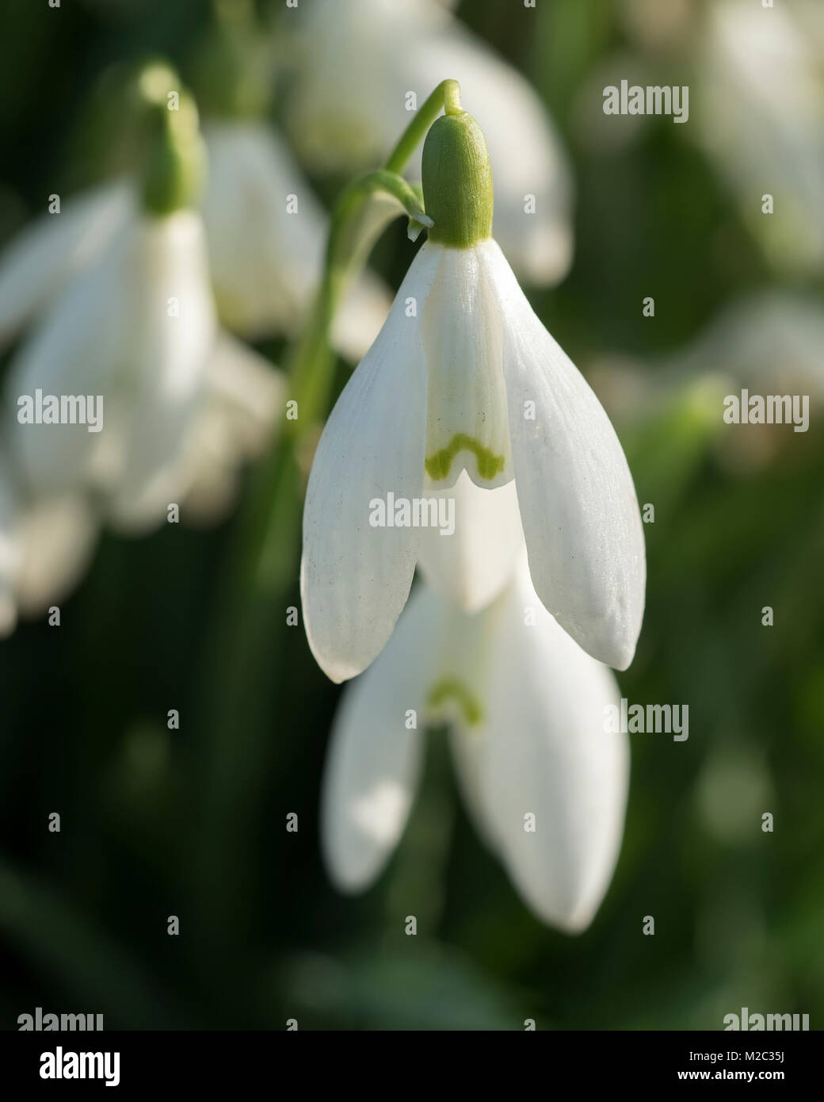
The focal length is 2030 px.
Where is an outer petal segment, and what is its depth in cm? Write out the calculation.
Pixel: (570, 486)
Edges: (491, 242), (620, 668)
Size in pixels = sqrt((620 - 491)^2 + (668 - 242)^2) = 445 px
Physical size ≈ 2.2 cm
Depth = focal length * physical size / size in pixels = 2030 * 2.2 / 445 = 10.0 cm
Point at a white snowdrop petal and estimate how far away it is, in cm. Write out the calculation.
Pixel: (360, 480)
Edges: (333, 678), (420, 251)
Size in pixels = sqrt((420 - 333)^2 + (678 - 251)^2) = 436 px
Physical size ≈ 2.1 cm
Depth = focal length * physical size / size in pixels = 2030 * 2.1 / 436 = 9.8 cm
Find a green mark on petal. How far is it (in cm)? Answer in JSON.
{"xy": [464, 445], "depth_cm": 10.3}
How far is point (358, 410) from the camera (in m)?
0.101
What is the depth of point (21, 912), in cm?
14.7
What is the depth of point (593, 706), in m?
0.123
